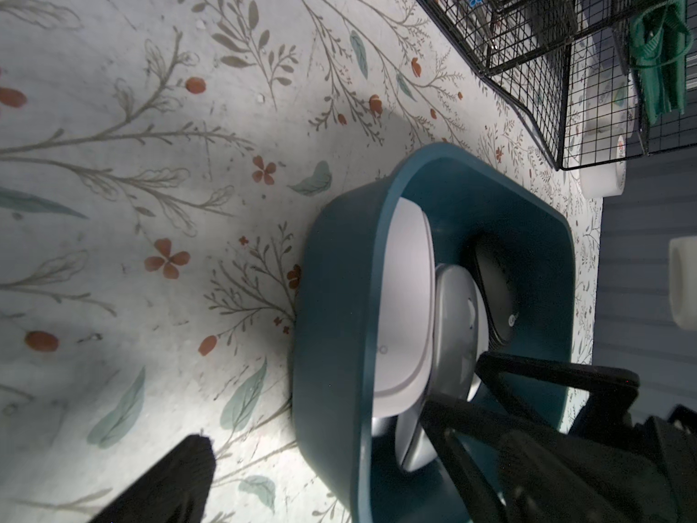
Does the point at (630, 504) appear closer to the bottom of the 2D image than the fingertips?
Yes
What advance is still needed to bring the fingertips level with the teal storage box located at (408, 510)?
0.022 metres
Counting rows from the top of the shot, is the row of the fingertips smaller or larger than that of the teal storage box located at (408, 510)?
Smaller
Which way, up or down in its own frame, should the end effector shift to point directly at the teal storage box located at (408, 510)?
Down
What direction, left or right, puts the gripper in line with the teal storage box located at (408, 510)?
Right
